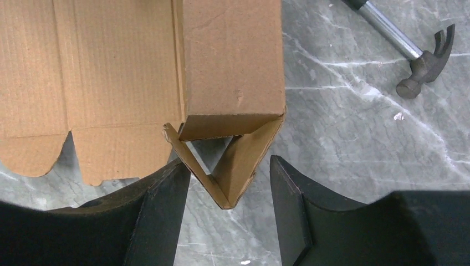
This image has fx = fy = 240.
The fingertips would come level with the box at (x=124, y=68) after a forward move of nine centimetres.
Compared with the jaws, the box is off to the left.
